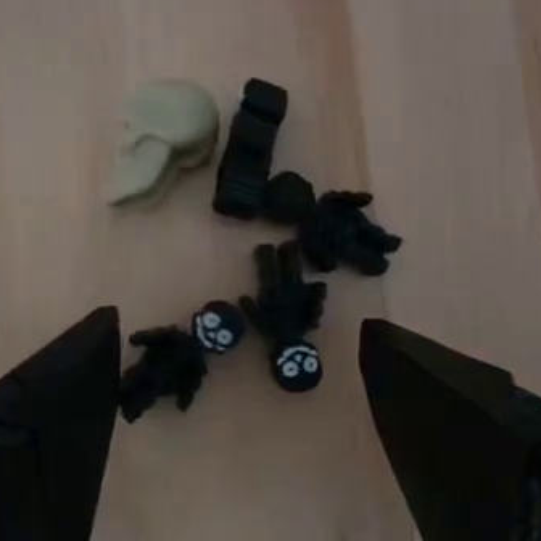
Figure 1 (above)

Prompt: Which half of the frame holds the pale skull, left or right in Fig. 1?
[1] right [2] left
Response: [2]

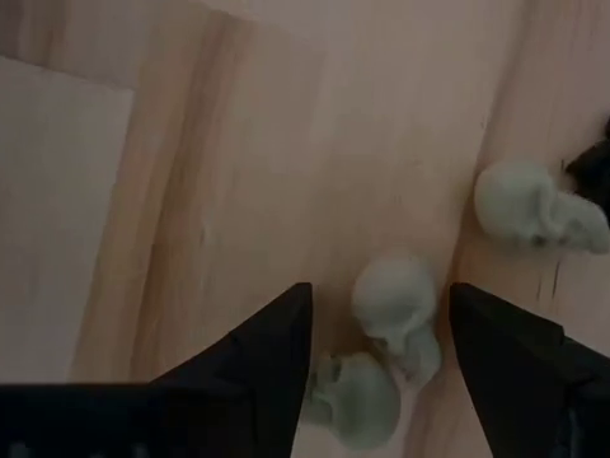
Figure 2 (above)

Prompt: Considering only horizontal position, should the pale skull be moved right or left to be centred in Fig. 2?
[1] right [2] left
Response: [2]

